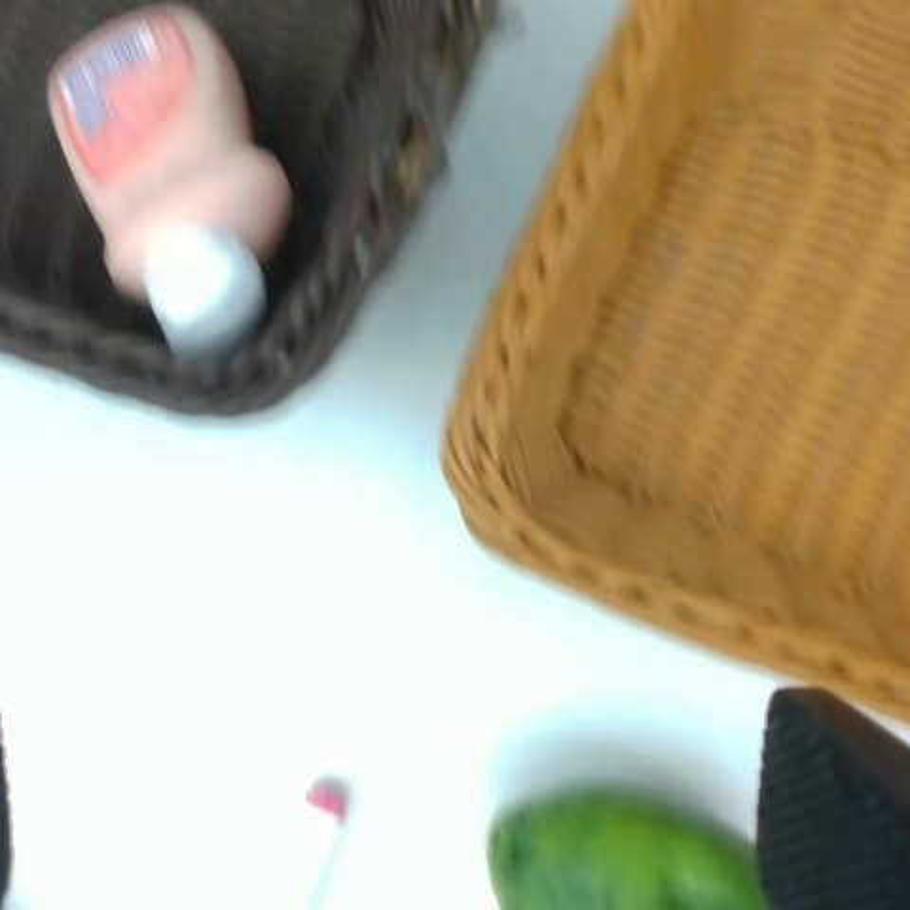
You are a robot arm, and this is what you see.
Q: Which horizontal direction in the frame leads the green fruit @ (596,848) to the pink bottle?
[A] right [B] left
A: B
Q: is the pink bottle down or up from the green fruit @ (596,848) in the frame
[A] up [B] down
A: A
